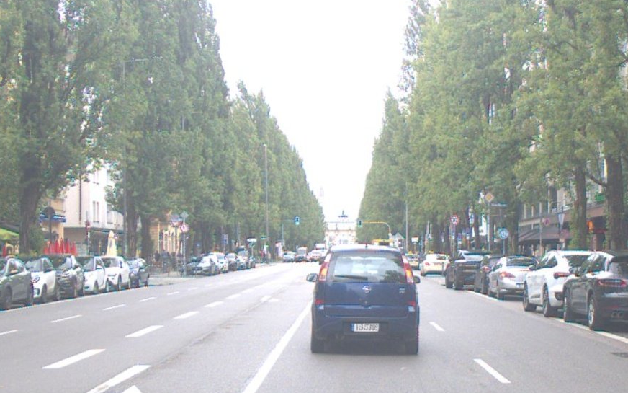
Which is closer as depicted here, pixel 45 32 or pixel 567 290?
pixel 567 290

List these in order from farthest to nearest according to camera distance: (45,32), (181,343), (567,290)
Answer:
(45,32) > (567,290) > (181,343)

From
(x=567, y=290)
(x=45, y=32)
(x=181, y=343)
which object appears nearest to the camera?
(x=181, y=343)

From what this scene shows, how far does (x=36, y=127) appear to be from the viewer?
57.3m

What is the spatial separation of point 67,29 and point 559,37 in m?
24.9

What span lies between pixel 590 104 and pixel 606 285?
15.7m

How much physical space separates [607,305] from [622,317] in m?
0.47

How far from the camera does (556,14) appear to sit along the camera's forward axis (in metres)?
46.9

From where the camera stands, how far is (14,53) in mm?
50321

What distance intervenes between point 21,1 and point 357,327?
38.7 meters

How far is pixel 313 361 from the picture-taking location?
16329 mm

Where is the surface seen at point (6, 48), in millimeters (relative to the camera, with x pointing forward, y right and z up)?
(52923, -13745, 6274)

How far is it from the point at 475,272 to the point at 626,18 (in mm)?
18094

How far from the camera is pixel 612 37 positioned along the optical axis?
1543 inches

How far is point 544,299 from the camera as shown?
2919cm

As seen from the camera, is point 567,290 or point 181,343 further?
point 567,290

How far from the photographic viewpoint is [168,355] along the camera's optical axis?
17292 millimetres

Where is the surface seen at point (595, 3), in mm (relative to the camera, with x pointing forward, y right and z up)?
(32170, 7824, 5091)

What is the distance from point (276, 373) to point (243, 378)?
704 mm

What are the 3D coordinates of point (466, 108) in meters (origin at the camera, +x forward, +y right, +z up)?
(79.43, 10.40, 5.72)

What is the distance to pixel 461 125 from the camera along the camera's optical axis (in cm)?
7610

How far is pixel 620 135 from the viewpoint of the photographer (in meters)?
38.9
